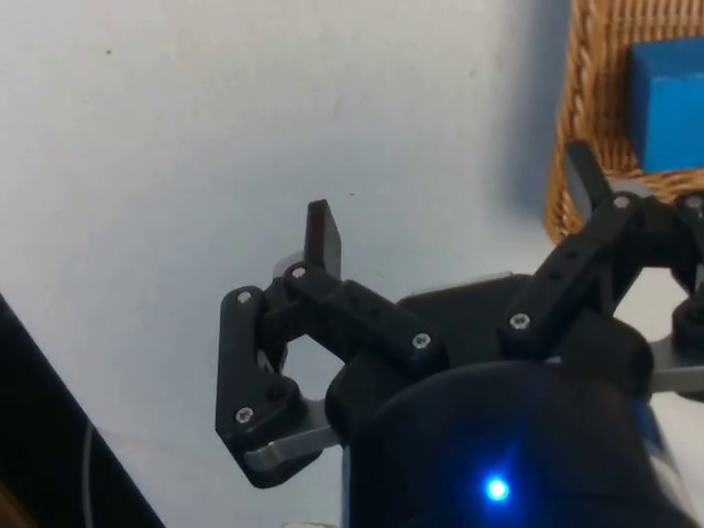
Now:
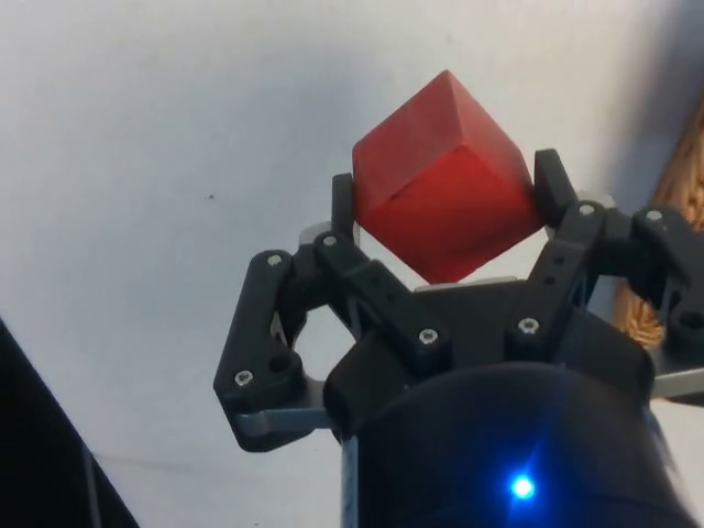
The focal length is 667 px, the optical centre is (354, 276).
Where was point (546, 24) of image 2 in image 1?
out of view
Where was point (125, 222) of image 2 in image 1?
[36, 92]
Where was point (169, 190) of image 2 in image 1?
[70, 48]
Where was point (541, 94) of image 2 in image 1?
out of view
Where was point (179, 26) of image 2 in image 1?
out of view
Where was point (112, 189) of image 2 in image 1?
[16, 52]
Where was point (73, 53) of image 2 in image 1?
out of view
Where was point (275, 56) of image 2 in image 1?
out of view
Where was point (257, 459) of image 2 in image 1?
hidden
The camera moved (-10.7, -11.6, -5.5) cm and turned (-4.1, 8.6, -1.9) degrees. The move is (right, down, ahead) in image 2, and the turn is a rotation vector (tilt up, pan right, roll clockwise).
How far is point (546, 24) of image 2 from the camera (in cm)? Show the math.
Match in image 1: out of view, so can't triangulate
Depth by eye ≈ 34.8 cm
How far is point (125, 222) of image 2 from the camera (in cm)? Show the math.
Match in image 1: (36, 92)
Lens distortion: small
Corrected for the turn = (36, 92) rotated by (4.1, -8.6, 1.9) degrees = (-99, 6)
Parallax in x = -99 − 125 = -224 px
Pixels from centre = -99 − 354 = -453 px
Depth = (focal length × move right − pixels from centre × move ahead) / parallax = (667 × (-10.7) − (-453) × (-5.5)) / (-224) = (-7136.9 − 2491.5) / (-224) = -9628.4 / (-224) = 43.0 cm
